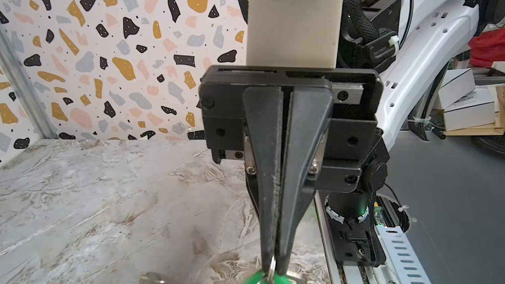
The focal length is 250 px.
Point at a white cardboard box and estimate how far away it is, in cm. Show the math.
Position in the image: (470, 111)
Edge pixels: (466, 95), (472, 126)
Span in the image = √((472 − 466)² + (126 − 95)²) = 32 px
True span ≈ 7.2 cm
Depth = focal length × true span / span in the image = 250 × 7.2 / 32 = 56.2 cm
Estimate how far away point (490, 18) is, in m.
0.32
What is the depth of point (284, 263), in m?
0.10
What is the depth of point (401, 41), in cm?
26.9
